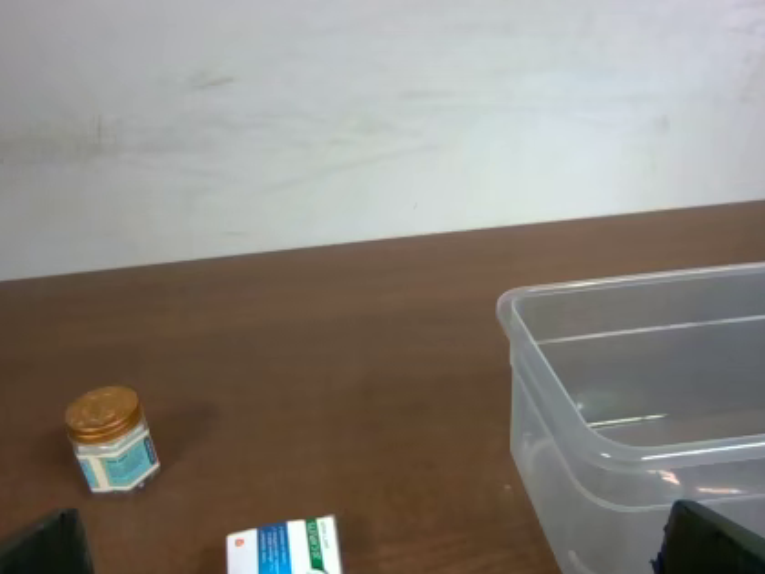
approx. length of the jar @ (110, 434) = 5.9 centimetres
